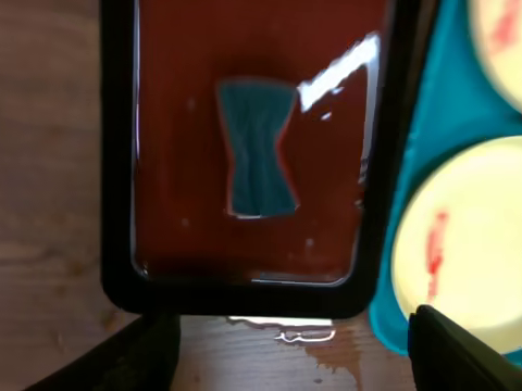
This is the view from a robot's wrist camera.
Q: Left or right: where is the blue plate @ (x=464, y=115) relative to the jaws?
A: right
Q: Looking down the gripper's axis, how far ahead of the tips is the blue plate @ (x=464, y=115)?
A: 19.9 centimeters
